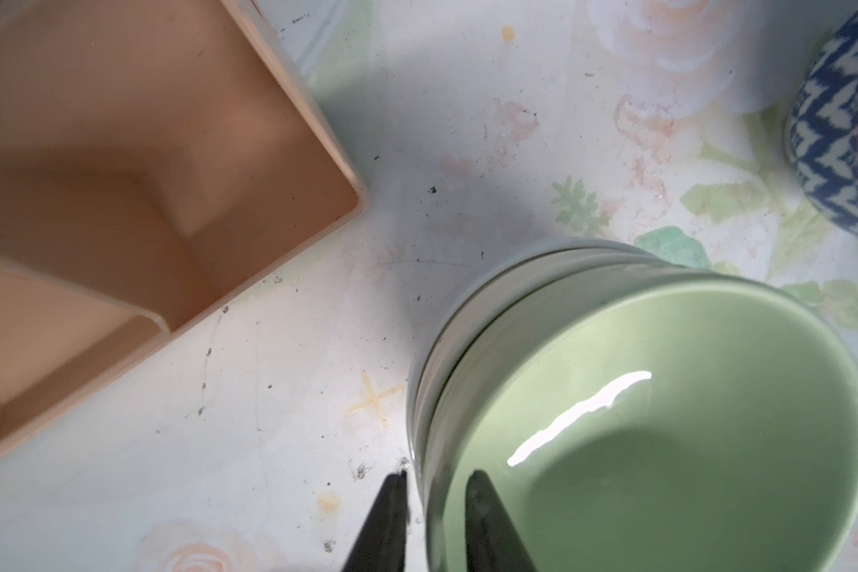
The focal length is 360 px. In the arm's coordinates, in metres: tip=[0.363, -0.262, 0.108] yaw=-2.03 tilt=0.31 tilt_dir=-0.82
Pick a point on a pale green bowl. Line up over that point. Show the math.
Pale green bowl: pixel (657, 430)
Spot straight below the gripper: (439, 470)
Offset right in the picture ≈ 0.079 m
Offset up in the picture ≈ -0.009 m, ignoring height (the point only appears above the landing spot because of the viewpoint)
Picture right, in the arm's axes = (cos(yaw), sin(yaw)) = (cos(-2.03), sin(-2.03)) = (-0.443, -0.896)
Picture up, in the arm's axes = (-sin(yaw), cos(yaw)) = (0.896, -0.443)
Move = offset right × picture right + offset up × picture up = 0.079 × (-0.443, -0.896) + (-0.009) × (0.896, -0.443) = (-0.043, -0.067) m
Target = tip + move = (0.363, -0.262) + (-0.043, -0.067) = (0.320, -0.329) m
Distance to move = √((-0.043)² + (-0.067)²) = 0.080 m
Lined up before the move (within 0.02 m)? 0.080 ≥ 0.02, so no
